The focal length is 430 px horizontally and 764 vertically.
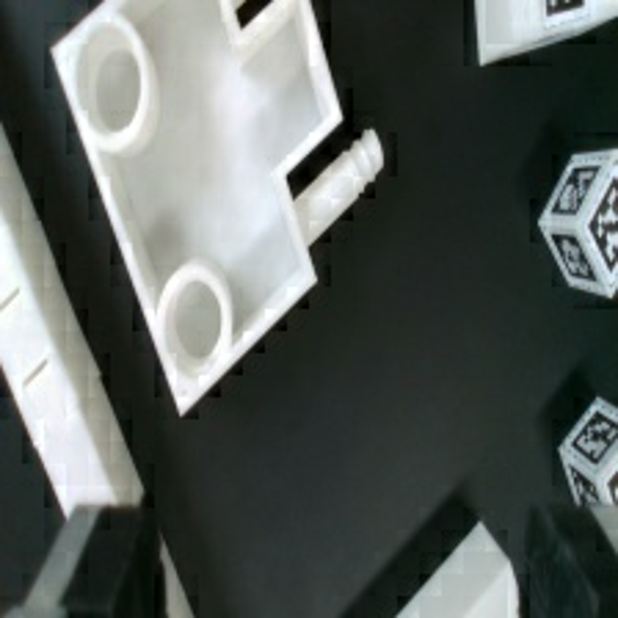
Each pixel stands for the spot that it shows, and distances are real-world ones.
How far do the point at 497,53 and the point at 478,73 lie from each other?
13 millimetres

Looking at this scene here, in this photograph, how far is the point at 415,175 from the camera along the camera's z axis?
9.25 inches

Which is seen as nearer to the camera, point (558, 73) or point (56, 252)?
point (56, 252)

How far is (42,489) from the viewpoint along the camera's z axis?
0.711 feet

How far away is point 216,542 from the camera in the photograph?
9.20 inches

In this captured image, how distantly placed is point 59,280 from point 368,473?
16.7 centimetres

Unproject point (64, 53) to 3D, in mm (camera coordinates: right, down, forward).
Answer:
(-101, -57, 178)

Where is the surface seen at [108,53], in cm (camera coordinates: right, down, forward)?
(-9.5, -6.5, 20.3)

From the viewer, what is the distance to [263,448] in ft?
0.766

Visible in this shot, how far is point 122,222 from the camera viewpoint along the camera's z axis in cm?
18.9

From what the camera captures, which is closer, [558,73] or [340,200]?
[340,200]

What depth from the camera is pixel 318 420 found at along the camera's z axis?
237 mm

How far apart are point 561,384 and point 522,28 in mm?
121

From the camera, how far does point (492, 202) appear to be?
0.243 m

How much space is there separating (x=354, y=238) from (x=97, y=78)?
0.132m

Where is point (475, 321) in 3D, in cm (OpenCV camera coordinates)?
(9.2, 0.6, 24.7)

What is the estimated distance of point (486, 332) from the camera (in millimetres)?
248

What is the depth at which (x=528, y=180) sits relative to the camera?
0.805 feet

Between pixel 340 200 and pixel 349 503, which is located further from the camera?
pixel 349 503

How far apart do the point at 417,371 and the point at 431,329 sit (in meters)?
0.015

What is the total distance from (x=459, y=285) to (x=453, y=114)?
0.053 m
